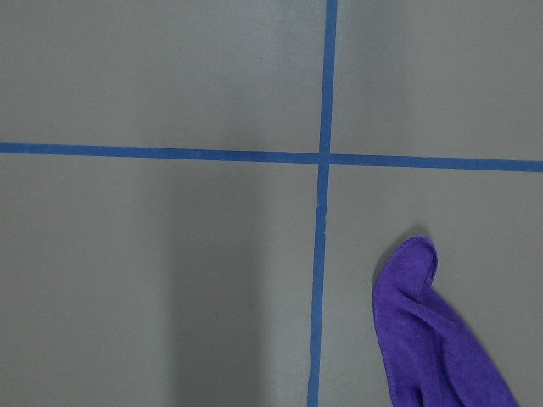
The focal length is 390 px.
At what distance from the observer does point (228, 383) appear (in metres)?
0.371

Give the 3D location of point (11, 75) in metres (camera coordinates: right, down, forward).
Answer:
(-0.257, -0.126, 0.385)

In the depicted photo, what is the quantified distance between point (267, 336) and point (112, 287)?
0.512 feet

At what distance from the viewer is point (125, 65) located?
0.377 m

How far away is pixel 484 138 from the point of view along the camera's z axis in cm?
35.6

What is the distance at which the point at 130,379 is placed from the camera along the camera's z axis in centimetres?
37.7

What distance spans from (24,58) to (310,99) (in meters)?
0.283

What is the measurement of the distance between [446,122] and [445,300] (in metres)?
0.164

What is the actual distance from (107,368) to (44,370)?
0.064m

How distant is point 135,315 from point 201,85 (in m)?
0.230

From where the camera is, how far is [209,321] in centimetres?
37.2

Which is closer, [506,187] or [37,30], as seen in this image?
[506,187]

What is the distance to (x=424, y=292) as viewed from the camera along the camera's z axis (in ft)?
1.162

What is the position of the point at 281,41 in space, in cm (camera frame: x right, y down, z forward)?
(0.8, -15.1, 36.8)

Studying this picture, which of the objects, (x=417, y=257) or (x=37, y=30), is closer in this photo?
(x=417, y=257)

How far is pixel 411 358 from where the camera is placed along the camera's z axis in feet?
1.158

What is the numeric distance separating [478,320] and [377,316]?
94mm

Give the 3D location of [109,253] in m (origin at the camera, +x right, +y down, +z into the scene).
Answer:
(-0.158, 0.049, 0.378)

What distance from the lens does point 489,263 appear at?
35.7 centimetres

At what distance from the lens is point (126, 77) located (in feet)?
1.238

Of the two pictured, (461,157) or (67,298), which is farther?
(67,298)
